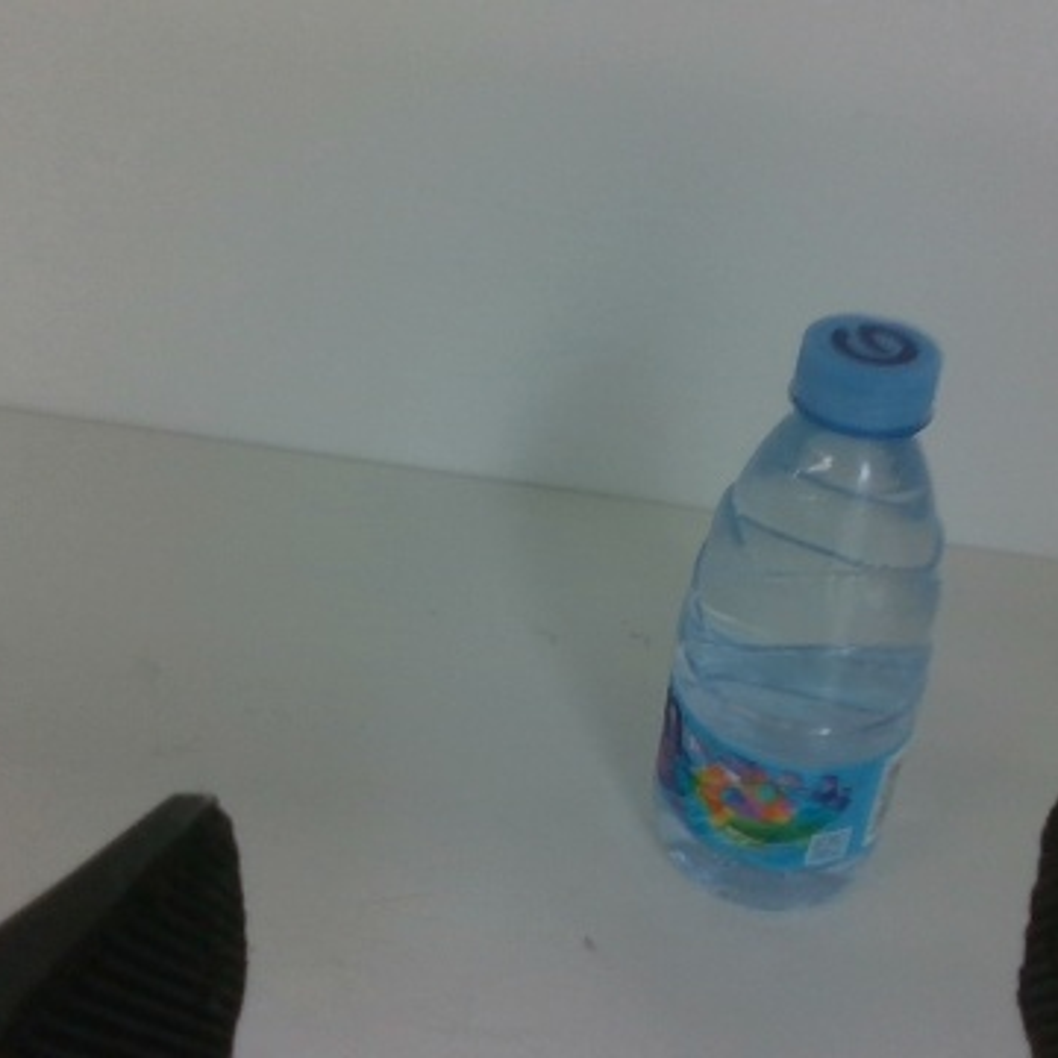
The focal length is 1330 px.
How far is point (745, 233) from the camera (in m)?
0.476
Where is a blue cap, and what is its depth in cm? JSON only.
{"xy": [862, 386], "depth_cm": 29.0}
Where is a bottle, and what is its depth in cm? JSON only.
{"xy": [812, 603], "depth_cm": 31.9}
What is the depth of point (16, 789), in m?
0.390
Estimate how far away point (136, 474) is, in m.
0.529
